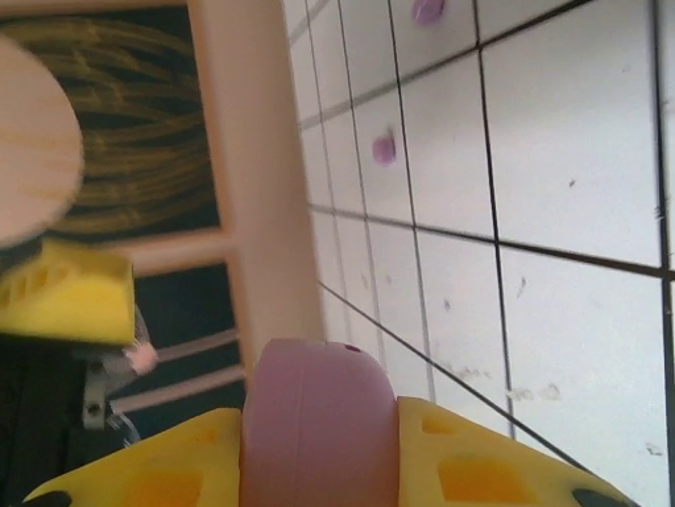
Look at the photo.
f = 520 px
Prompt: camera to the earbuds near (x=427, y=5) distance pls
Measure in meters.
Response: 0.286 m

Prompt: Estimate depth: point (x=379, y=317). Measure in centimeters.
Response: 48.3 cm

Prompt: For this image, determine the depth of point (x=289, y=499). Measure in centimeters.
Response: 7.4 cm

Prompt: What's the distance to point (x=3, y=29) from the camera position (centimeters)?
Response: 61.3 cm

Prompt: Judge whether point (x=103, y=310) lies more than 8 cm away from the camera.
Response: yes

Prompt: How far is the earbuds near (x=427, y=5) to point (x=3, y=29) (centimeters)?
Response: 58.7 cm

